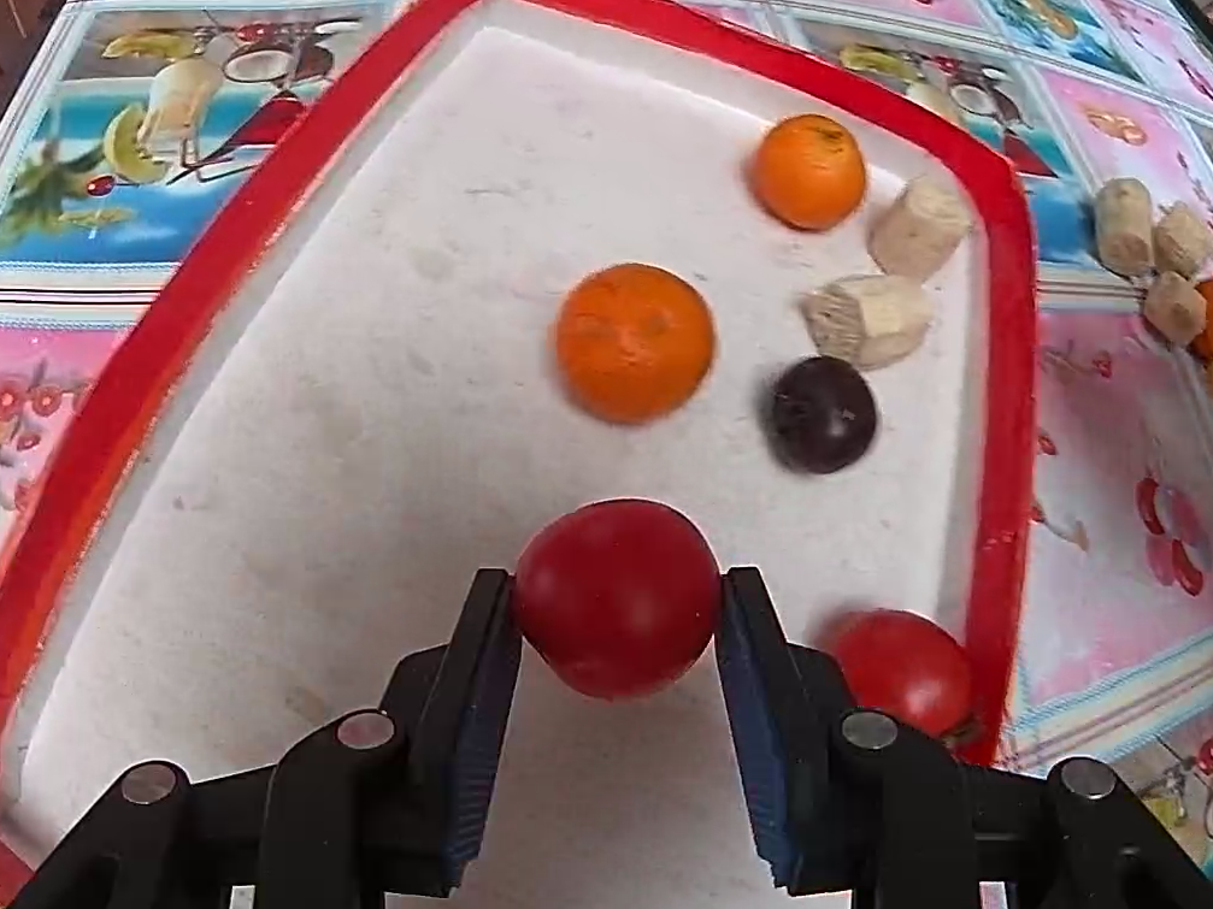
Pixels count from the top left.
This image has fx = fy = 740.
Would the tray at (x=334, y=419) get closer to the centre if the camera's view shifted left?
Answer: yes
Which side edge, right or left, could the tray at (x=334, y=419) reach only after the longer sideways trip?
Answer: right
